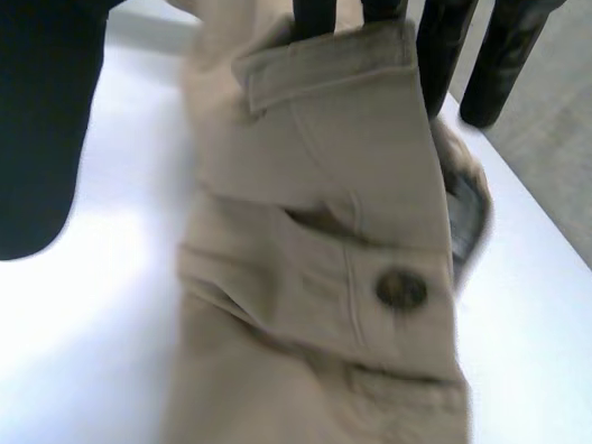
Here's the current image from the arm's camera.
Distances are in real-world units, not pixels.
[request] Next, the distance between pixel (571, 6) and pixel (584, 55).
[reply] 0.076 metres.
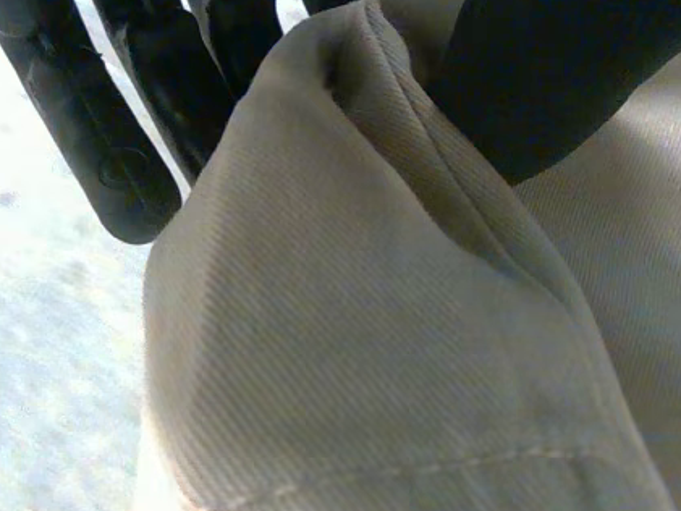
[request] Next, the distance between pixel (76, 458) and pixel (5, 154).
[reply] 0.254 metres.
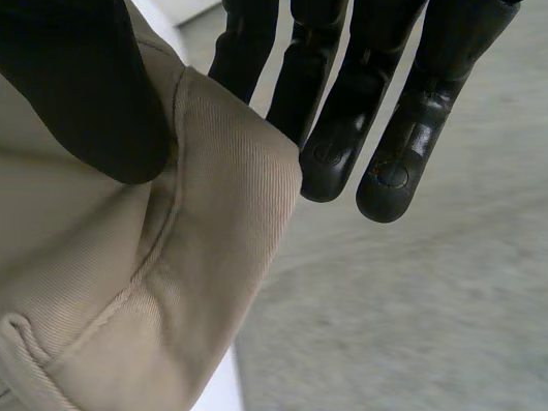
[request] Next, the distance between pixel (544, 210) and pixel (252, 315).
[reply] 0.424 metres.
